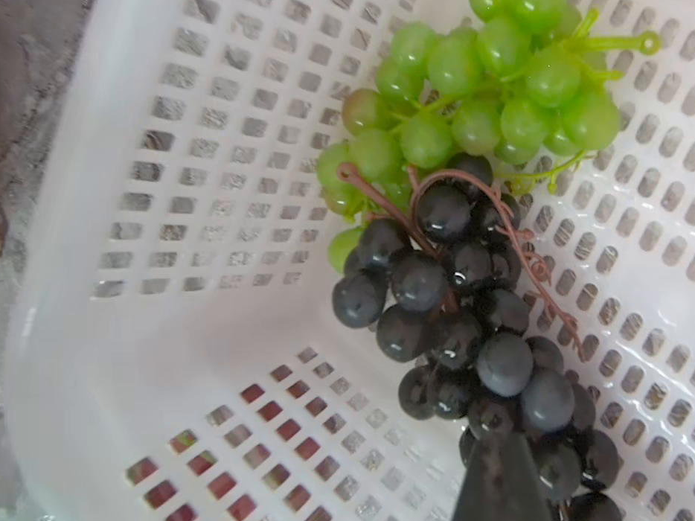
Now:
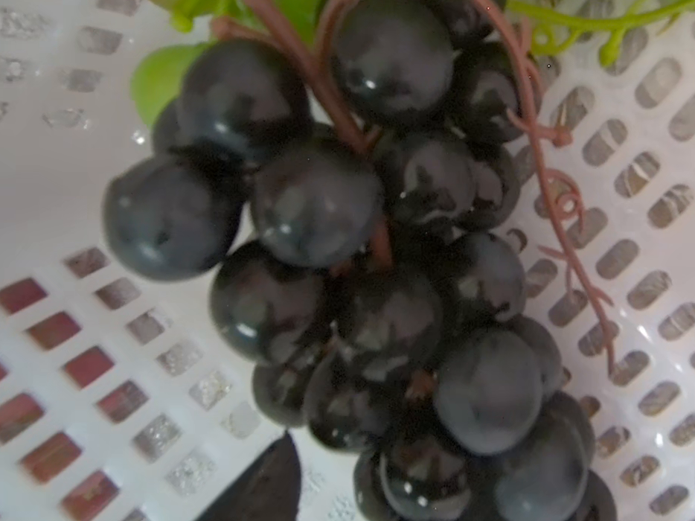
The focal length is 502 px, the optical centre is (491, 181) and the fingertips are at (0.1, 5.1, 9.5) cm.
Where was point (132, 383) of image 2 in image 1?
[337, 415]
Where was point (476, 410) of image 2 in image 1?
[495, 376]
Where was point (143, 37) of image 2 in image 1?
[328, 229]
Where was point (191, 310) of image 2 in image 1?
[360, 372]
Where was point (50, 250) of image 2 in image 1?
[291, 349]
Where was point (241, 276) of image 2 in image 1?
[389, 322]
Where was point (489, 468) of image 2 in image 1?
[516, 404]
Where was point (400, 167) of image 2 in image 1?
[453, 260]
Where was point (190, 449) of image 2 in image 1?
[371, 448]
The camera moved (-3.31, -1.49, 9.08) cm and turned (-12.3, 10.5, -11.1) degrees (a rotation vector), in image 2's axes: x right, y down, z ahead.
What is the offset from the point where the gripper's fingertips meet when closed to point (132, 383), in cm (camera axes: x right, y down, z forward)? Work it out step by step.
Same point in image 1: (337, 415)
Lens distortion: small, but non-square pixels can throw off triangulation
Depth ~ 11.4 cm
Right of the camera ~ -8.2 cm
Down from the camera ~ 4.3 cm
Offset = (right, down, depth) - fingertips = (-8.2, 4.3, 11.4) - (0.1, 5.1, 9.5) = (-8.3, -0.8, 1.9) cm
Between the fingers? no
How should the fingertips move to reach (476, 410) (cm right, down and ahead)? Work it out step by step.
Same point in image 1: (495, 376)
Lens distortion: small
Corrected for the turn = (495, 376) rotated by (12.3, -10.5, 11.1) degrees = (378, 251)
Parallax in y = 251 - 410 = -159 px
Pixels from centre = 251 - 181 = 70 px
Depth = (focal length * move down - pixels from centre * move ahead) / parallax = (502 * (-1.49) - 70 * 9.08) / (-159) = (-747.98 - 635.6) / (-159) = -1383.58 / (-159) = 8.7 cm
Right of the camera ~ -0.3 cm
Down from the camera ~ 3.7 cm
Offset = (right, down, depth) - fingertips = (-0.3, 3.7, 8.7) - (0.1, 5.1, 9.5) = (-0.4, -1.4, -0.8) cm
Between the fingers? maybe
